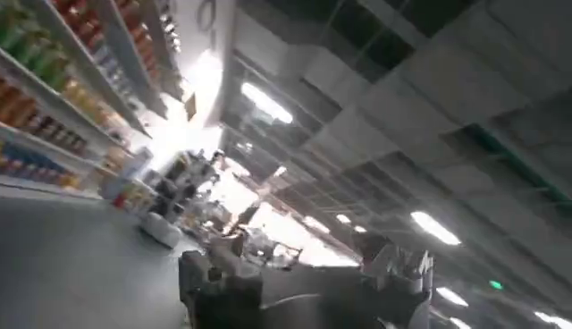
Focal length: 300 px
Is the spot at x=75, y=151 more distant from the camera than 4.4 meters? Answer yes or no.
no
The spot at x=24, y=158 is how far from the spot at x=30, y=129?
The distance from the spot at x=30, y=129 to the spot at x=24, y=158 is 0.32 meters.
What's the distance from my viewpoint to the spot at x=69, y=248?
The spot at x=69, y=248 lies at roughly 2.21 meters from the camera.
Camera distance of the spot at x=376, y=63?
Looking through the camera, the spot at x=376, y=63 is about 4.25 meters away.
distance camera the spot at x=30, y=129
In camera coordinates, the spot at x=30, y=129 has a depth of 2.10 meters.
